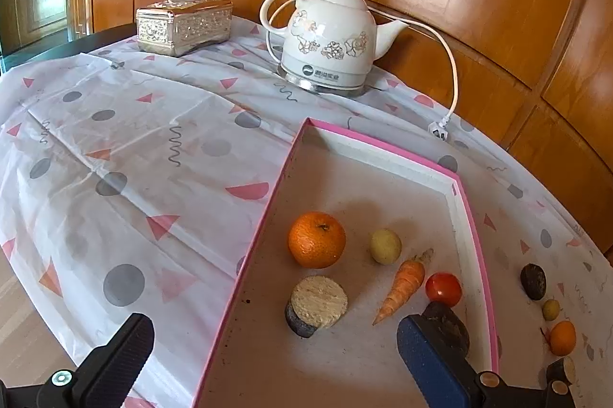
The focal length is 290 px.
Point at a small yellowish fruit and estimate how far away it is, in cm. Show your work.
Pixel: (384, 242)
Edge pixels: (385, 228), (385, 264)
Apparent size = 264 − 228 = 36 px
Real size ≈ 2.7 cm
Distance from the camera = focal length × real size ÷ apparent size = 290 × 2.7 ÷ 36 = 21.8 cm
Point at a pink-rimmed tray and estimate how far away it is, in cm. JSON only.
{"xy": [331, 405], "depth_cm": 14.7}
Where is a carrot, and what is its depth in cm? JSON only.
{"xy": [410, 275], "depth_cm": 19.6}
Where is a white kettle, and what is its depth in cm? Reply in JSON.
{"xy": [334, 38], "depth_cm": 34.7}
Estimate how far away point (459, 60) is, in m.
0.374
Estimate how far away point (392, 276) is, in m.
0.214
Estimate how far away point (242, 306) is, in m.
0.179
